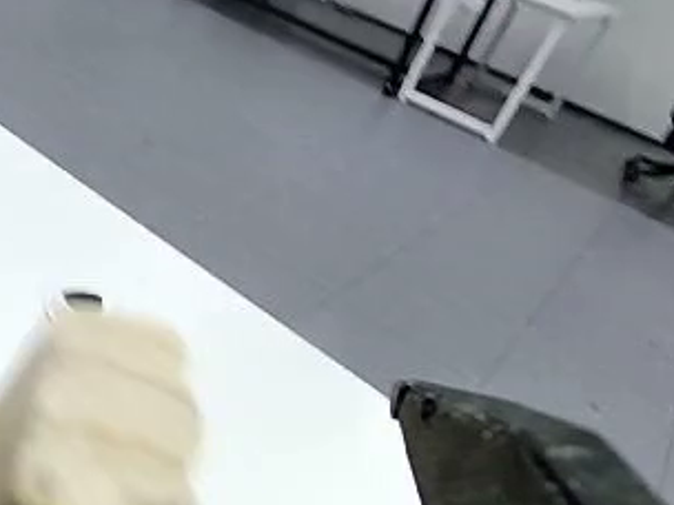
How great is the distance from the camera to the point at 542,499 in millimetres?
69

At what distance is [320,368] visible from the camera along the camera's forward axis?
0.46 meters

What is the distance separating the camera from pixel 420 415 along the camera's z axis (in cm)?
9.8

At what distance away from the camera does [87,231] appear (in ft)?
1.64

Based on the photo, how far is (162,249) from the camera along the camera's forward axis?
515 mm
